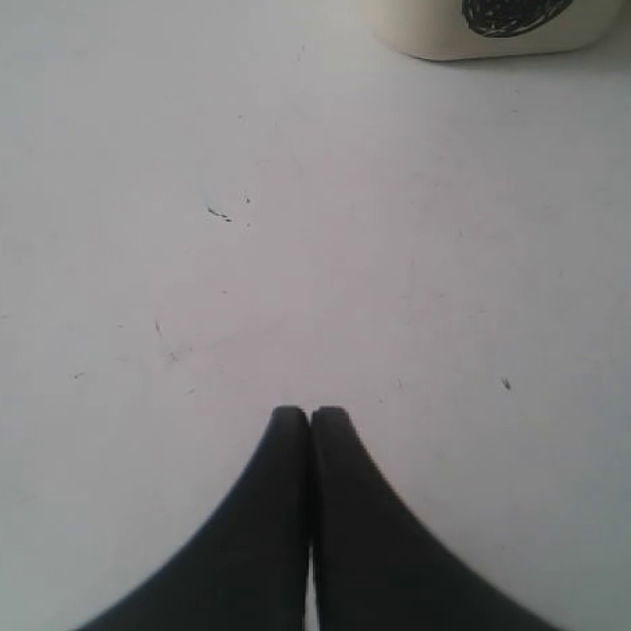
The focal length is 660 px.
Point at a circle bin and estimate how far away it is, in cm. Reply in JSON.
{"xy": [505, 12], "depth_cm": 37.0}
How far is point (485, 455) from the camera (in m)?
0.230
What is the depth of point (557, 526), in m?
0.214
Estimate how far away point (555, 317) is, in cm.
27.2
